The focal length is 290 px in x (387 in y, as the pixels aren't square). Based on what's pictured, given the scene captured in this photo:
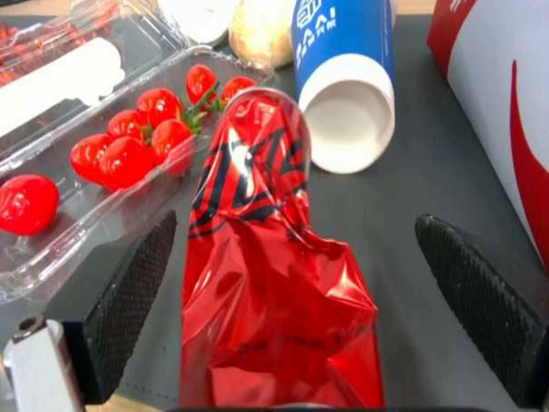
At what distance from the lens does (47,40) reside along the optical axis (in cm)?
25.9

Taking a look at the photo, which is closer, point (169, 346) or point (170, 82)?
point (169, 346)

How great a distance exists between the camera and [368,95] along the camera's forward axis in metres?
0.167

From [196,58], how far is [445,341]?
256 millimetres

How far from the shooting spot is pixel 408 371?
0.404 feet

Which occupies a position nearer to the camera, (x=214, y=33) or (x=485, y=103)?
(x=485, y=103)

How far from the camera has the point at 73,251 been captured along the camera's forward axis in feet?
0.464

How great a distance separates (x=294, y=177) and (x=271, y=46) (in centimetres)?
19.0

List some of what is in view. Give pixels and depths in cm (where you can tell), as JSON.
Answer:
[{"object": "blue-and-white paper cup", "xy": [348, 68], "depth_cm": 16.0}, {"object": "clear tray", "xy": [58, 230]}, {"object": "crushed red can", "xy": [269, 255]}]

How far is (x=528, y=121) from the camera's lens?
0.143 metres

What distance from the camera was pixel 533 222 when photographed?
5.70 inches

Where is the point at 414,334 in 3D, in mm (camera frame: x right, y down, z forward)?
(63, 44, 132)

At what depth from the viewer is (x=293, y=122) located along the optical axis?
142 mm

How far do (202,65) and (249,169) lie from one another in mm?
156

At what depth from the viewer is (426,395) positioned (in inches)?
4.63

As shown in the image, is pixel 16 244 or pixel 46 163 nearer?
pixel 16 244

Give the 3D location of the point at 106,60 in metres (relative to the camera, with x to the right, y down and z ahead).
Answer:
(-0.155, -0.101, 0.265)

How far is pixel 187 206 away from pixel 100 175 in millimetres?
54
